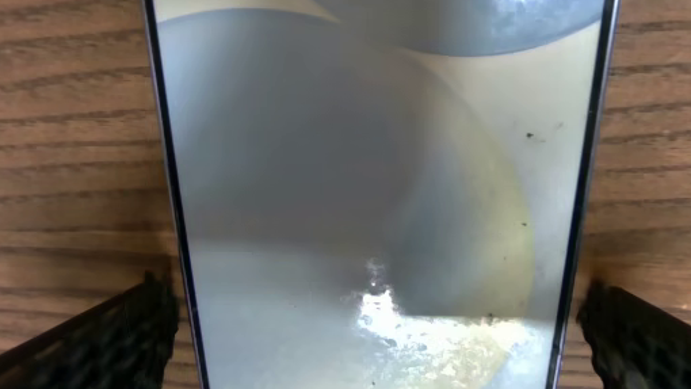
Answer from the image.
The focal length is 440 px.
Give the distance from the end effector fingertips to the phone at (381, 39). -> 0.056m away.
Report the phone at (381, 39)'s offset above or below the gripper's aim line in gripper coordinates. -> It's 0.055m up in the gripper's frame.
